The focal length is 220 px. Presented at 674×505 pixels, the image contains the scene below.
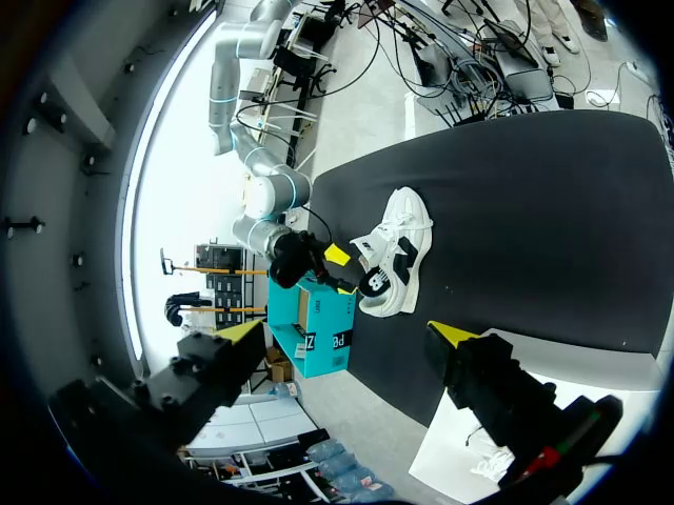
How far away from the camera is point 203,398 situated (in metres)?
0.048

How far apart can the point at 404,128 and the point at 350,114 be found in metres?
0.946

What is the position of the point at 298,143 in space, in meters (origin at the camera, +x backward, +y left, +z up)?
(-3.356, 0.724, 1.721)

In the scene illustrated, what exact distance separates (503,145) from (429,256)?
284 millimetres

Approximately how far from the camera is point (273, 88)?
8.001 ft

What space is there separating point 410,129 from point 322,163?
1.377 m

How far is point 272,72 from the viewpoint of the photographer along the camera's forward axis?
2.853 m

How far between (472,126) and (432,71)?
90.8 centimetres

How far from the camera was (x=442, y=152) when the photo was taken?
0.425 m

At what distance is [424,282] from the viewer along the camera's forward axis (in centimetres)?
45.8

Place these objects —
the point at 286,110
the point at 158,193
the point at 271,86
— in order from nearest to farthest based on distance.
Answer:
the point at 158,193
the point at 271,86
the point at 286,110

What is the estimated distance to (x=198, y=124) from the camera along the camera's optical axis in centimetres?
247.9

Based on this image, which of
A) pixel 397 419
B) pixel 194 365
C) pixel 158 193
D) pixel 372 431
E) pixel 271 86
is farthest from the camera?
pixel 271 86

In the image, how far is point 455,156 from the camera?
398 mm

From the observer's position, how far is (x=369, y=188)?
2.083 feet

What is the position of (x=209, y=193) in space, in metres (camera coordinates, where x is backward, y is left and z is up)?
(-2.751, 1.941, 0.790)

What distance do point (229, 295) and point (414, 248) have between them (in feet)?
9.392

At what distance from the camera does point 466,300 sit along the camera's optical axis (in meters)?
0.371

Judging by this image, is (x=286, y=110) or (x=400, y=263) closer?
(x=400, y=263)

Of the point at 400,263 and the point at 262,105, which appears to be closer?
the point at 400,263

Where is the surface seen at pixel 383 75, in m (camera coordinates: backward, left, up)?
(-1.677, -0.410, 1.697)

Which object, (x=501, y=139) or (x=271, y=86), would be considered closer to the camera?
(x=501, y=139)

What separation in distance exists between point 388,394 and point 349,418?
75.18 inches
